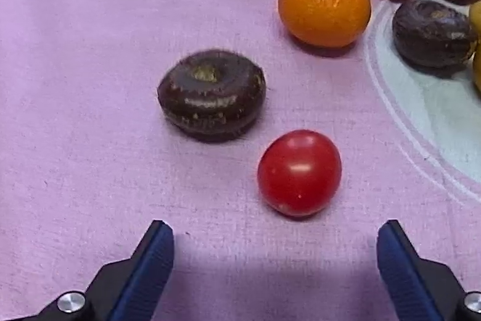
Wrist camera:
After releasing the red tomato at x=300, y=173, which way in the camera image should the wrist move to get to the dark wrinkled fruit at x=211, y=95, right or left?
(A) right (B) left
(B) left
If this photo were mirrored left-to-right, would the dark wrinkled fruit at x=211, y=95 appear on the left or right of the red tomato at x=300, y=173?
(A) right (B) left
(A) right
